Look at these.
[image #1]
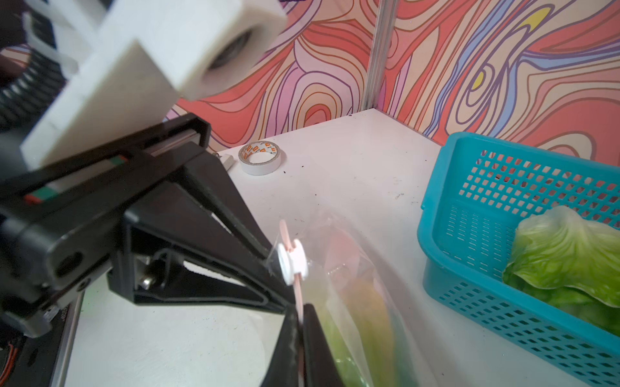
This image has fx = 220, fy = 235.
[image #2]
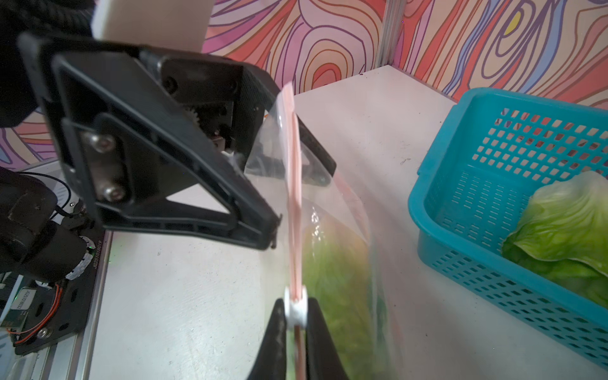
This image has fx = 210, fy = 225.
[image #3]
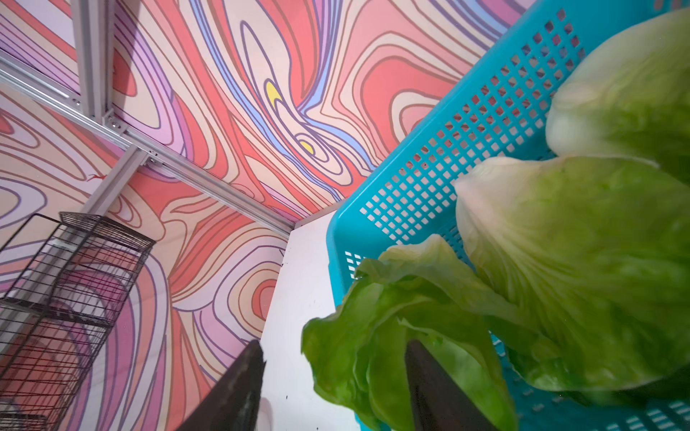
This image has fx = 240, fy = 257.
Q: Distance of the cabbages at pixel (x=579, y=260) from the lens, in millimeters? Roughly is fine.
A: Around 118mm.
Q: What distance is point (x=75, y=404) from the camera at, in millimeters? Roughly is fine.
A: Roughly 377mm.
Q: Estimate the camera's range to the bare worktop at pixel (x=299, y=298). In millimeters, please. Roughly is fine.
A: Looks like 490mm.
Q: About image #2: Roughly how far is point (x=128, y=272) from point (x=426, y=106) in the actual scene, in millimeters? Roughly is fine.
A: Roughly 625mm.
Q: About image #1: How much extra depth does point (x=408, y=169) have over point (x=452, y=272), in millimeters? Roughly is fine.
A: Close to 267mm.
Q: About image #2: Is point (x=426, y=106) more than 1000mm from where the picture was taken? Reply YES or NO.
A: NO
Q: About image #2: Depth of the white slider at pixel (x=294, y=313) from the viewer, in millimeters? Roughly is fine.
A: It's about 81mm away.
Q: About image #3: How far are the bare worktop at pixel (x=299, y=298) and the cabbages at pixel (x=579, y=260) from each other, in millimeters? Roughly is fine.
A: About 440mm apart.
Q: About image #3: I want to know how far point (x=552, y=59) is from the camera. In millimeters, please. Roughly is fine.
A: It's roughly 232mm from the lens.
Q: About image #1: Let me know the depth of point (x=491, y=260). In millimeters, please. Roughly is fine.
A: About 308mm from the camera.
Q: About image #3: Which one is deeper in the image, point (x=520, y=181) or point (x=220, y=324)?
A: Point (x=220, y=324) is the farther one.
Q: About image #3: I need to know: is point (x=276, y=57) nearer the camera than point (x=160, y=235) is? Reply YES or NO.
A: YES
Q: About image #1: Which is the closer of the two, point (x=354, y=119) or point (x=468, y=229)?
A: point (x=468, y=229)
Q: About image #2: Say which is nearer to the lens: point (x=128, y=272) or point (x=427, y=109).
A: Should be point (x=128, y=272).
